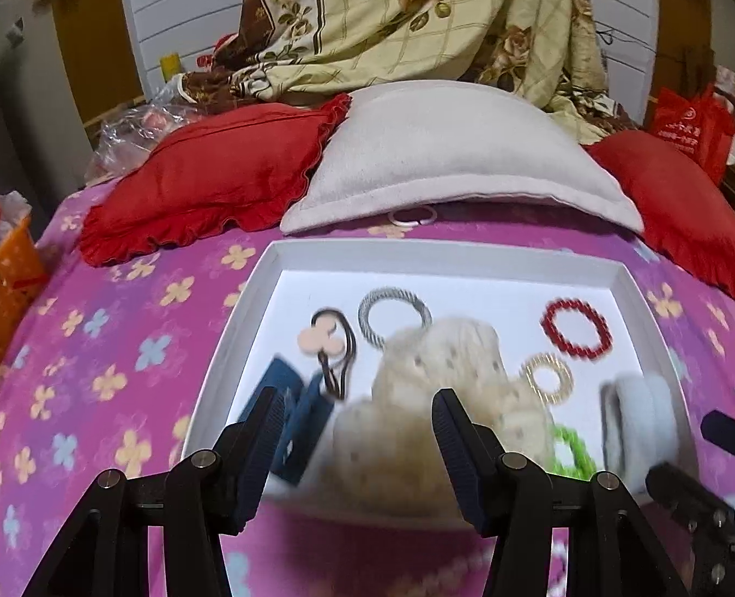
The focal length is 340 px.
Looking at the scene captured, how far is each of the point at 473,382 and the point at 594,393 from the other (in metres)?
0.12

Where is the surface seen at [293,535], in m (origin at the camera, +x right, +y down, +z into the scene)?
(-0.042, 0.137, 0.156)

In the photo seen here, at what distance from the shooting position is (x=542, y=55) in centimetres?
62.5

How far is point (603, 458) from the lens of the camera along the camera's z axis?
0.17m

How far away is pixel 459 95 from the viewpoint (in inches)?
14.05

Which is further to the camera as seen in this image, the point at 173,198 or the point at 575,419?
the point at 173,198

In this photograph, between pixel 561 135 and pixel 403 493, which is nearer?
pixel 403 493

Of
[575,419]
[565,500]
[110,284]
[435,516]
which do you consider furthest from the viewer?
[110,284]

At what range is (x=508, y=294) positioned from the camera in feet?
0.91

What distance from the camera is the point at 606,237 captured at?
1.086ft

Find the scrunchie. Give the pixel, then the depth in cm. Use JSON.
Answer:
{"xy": [438, 363], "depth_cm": 18.5}

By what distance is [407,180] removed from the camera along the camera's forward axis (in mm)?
323

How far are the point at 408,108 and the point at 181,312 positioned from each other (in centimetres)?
33.1

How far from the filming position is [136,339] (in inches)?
10.36

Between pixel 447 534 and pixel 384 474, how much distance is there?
2.28 inches

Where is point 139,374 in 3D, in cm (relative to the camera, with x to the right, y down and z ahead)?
(-19.6, 6.3, 23.6)

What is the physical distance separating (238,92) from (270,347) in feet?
2.19

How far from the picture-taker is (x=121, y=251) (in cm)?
34.7
